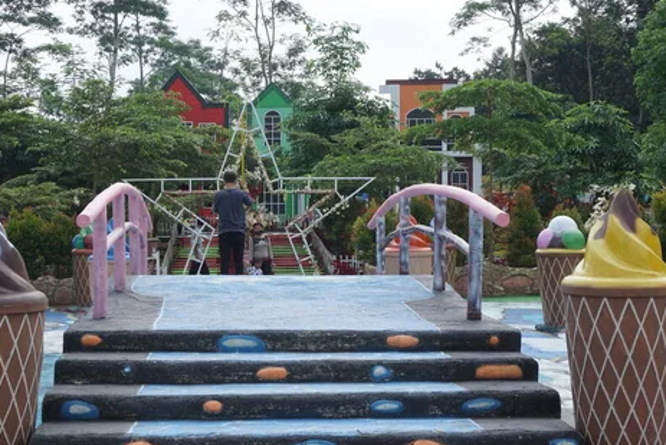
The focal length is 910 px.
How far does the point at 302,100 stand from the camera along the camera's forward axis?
30266mm

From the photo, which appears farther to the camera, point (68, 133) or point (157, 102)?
point (157, 102)

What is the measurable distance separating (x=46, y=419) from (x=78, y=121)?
16.5 meters

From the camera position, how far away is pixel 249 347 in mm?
5423

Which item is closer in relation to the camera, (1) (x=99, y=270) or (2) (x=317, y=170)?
(1) (x=99, y=270)

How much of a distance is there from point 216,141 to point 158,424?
23077 mm

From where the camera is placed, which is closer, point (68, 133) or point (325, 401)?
point (325, 401)

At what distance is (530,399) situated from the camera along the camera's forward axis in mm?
5099

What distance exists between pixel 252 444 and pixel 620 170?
80.6 feet

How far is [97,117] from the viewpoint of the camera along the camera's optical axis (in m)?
20.0

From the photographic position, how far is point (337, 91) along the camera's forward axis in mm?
29718

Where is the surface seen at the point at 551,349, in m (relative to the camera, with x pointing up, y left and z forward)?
(-1.33, -2.29, 9.67)

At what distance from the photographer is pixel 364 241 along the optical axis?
1873 centimetres

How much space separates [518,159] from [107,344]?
2399cm

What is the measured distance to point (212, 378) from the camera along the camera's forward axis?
5.15 m

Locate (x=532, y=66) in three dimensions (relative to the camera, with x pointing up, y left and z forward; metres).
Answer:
(7.31, -9.40, 43.41)

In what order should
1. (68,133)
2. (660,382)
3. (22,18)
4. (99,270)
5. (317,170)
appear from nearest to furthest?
1. (660,382)
2. (99,270)
3. (68,133)
4. (317,170)
5. (22,18)

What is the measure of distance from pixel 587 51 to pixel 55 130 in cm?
2839

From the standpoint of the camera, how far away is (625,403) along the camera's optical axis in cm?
478

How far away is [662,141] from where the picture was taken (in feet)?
65.3

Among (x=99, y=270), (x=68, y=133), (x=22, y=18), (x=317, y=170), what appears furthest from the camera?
(x=22, y=18)

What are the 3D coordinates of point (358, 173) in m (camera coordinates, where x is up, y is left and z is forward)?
(1.19, -0.63, 22.19)

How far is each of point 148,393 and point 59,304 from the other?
35.8 feet
